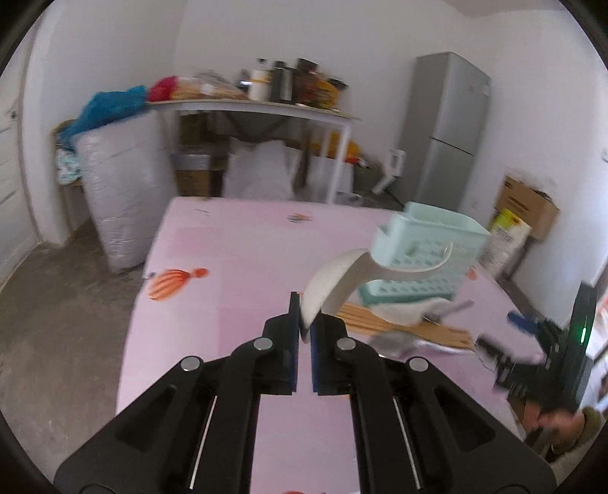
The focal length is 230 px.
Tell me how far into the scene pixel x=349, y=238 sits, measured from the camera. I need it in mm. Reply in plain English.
Its depth is about 484 mm.
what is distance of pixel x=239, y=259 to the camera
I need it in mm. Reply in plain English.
It's roughly 362 mm from the lens.
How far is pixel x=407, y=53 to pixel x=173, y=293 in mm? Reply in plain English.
It comes to 2728 mm.
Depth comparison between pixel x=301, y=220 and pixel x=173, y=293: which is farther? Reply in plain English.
Probably pixel x=301, y=220.
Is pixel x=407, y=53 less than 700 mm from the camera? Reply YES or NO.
NO
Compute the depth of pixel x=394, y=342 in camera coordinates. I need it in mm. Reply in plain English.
273 mm from the camera.
